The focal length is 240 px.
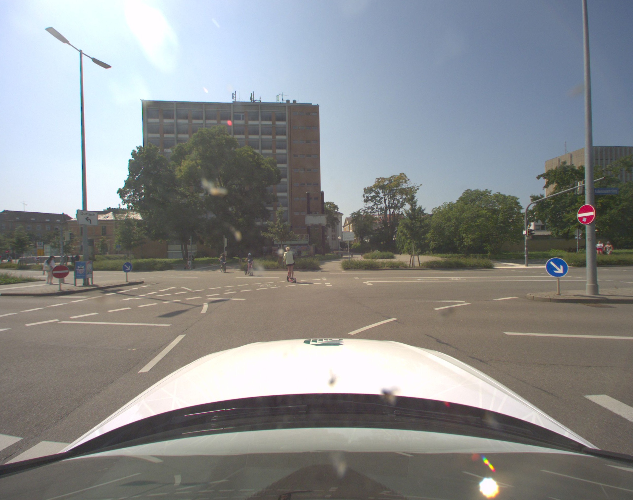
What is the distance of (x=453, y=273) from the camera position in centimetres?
1629

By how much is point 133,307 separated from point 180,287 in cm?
463

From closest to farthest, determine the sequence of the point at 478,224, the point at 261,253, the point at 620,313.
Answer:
the point at 620,313, the point at 478,224, the point at 261,253

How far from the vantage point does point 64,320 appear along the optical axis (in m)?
5.91

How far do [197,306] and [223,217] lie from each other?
29265mm

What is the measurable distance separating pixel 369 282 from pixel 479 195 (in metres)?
21.7

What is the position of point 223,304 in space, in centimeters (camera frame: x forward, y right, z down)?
(748, -285, 167)

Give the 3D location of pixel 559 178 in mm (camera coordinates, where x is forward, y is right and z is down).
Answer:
(28661, 29564, -8550)

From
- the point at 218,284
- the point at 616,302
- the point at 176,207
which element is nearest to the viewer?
the point at 616,302

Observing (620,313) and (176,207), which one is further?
(176,207)

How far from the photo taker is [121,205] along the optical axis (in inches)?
1249

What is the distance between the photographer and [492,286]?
985cm

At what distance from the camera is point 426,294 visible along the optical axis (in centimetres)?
836

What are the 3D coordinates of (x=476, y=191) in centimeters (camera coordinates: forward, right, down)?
(2665, 1802, -650)

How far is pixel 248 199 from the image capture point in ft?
121

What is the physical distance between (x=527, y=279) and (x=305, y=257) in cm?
2389

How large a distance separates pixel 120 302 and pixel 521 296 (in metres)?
13.1

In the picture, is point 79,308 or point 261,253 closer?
point 79,308

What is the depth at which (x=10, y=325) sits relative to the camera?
553 centimetres

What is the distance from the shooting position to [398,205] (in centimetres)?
5156

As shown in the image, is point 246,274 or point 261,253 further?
point 261,253

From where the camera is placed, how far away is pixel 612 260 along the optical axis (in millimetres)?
18788

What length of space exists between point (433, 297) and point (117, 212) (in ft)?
109
